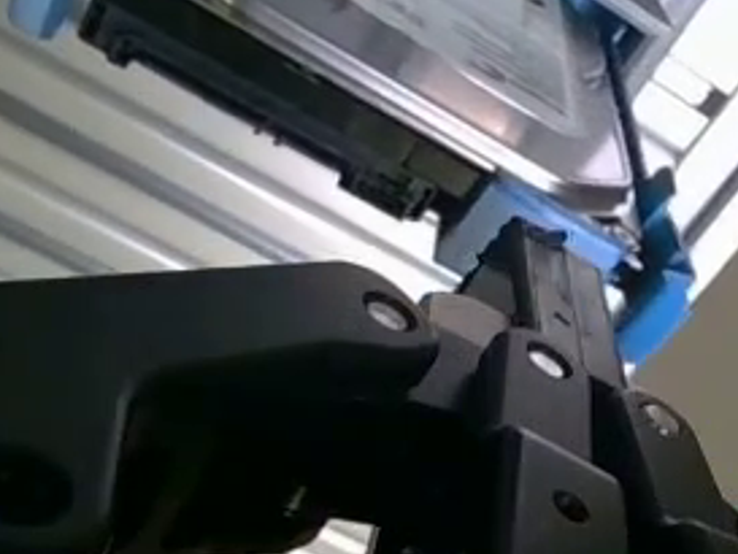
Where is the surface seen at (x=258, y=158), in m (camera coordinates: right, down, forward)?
(-0.034, -0.037, 0.349)

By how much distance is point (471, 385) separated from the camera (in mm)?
119

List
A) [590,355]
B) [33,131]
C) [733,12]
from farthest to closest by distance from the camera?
[33,131]
[733,12]
[590,355]

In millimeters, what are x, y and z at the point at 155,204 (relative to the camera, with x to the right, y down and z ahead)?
(-68, -23, 360)

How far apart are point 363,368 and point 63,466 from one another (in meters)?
0.036

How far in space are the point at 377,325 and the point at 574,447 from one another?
2.3 centimetres

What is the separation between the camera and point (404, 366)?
10.9 cm

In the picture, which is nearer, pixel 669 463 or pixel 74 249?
pixel 669 463

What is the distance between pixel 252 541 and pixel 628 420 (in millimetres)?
44

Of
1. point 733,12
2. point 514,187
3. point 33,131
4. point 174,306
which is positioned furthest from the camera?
point 33,131

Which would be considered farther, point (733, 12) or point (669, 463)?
point (733, 12)

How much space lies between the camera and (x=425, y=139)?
0.174m

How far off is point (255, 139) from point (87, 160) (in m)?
0.055

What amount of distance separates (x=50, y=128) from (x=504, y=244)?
0.231m

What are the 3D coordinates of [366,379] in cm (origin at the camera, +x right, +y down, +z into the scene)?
(0.0, 1.0, 10.6)

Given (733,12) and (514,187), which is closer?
(514,187)

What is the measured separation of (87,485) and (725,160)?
29.3 centimetres

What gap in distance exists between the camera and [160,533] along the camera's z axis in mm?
98

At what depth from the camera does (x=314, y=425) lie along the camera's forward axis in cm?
10.6

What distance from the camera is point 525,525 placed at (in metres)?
0.087

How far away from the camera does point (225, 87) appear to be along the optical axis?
0.174 m

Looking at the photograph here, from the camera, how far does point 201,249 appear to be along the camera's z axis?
36.8 centimetres

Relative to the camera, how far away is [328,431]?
0.108 metres
